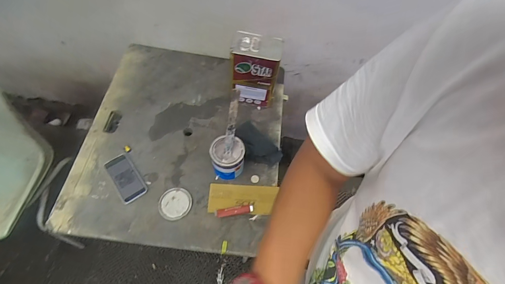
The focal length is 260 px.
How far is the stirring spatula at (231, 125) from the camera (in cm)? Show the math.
Edges: (235, 88), (227, 154)
Physical size ≈ 19.9 cm
Size in the image = sqrt((235 - 227)^2 + (154 - 88)^2) = 66 px
Distance from the camera = focal length * physical size / size in the image = 260 * 19.9 / 66 = 78.4 cm
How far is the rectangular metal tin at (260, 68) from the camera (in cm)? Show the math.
Edges: (258, 34), (258, 106)
Physical size ≈ 26.0 cm
Size in the image = 106 - 34 = 72 px
Distance from the camera = focal length * physical size / size in the image = 260 * 26.0 / 72 = 93.9 cm
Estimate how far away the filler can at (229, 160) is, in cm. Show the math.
Edges: (224, 135), (224, 180)
Physical size ≈ 14.6 cm
Size in the image = 180 - 135 = 45 px
Distance from the camera = focal length * physical size / size in the image = 260 * 14.6 / 45 = 84.4 cm
